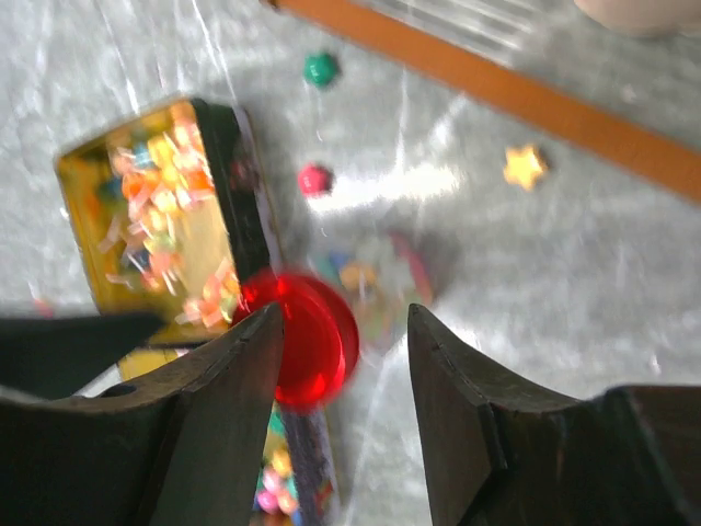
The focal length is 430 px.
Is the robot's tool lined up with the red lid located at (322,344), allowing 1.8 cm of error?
nope

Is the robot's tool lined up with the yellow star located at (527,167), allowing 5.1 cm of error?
nope

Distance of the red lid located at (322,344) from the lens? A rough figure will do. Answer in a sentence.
The camera is 18 cm from the red lid located at (322,344).

